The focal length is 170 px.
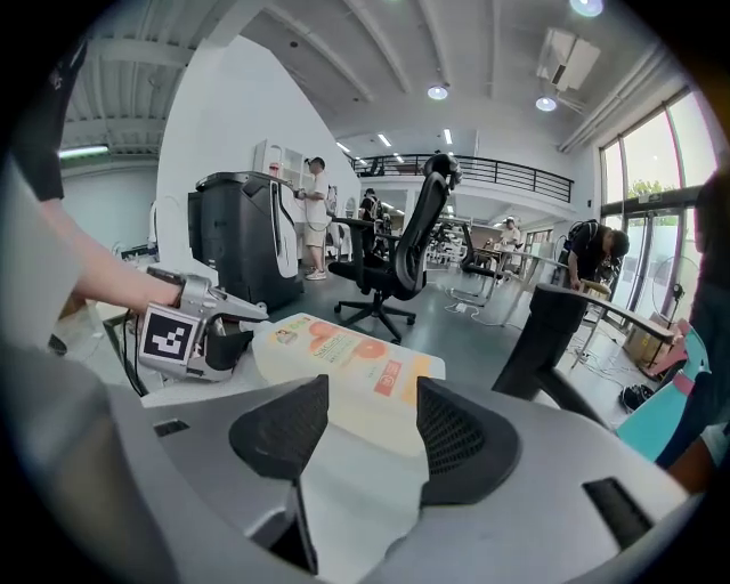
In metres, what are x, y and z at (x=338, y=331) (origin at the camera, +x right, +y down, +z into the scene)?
(-0.039, 0.050, 0.220)

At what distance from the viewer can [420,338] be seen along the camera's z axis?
120.1 centimetres

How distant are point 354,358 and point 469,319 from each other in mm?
1721

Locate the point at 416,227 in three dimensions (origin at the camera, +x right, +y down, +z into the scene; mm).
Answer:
(250, -337, 832)

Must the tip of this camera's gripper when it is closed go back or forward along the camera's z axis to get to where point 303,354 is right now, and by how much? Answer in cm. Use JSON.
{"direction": "forward", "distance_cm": 6.8}

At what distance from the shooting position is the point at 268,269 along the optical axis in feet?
3.921

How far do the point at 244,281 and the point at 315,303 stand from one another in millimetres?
688

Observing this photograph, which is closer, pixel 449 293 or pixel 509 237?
pixel 449 293

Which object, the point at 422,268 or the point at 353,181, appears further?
the point at 353,181

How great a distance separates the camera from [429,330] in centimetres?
131.8

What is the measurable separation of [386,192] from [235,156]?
5096 mm

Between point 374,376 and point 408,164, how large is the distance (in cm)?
695.8

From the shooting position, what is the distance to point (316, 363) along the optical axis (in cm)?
16.6

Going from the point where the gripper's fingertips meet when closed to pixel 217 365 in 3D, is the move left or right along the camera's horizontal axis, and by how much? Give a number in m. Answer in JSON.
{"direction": "left", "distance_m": 0.178}

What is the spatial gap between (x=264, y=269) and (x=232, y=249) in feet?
0.893

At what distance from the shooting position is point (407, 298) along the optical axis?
3.371 feet

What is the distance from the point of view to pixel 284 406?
6.1 cm

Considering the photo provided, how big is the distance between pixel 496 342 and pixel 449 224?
4.878 meters

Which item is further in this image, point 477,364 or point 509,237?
point 509,237

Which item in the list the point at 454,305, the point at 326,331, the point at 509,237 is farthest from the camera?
the point at 509,237

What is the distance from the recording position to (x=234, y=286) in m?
1.022

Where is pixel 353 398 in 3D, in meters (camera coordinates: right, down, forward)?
(-0.014, 0.096, 0.142)

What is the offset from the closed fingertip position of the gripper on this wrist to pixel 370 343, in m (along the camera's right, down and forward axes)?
(0.009, 0.008, 0.097)

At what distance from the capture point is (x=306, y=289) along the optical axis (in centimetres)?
194.1

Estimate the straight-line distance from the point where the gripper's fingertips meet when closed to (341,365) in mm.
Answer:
65

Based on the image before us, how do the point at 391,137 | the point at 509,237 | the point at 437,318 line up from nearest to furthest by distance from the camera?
the point at 437,318
the point at 509,237
the point at 391,137

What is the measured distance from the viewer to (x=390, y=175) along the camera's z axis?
548.7cm
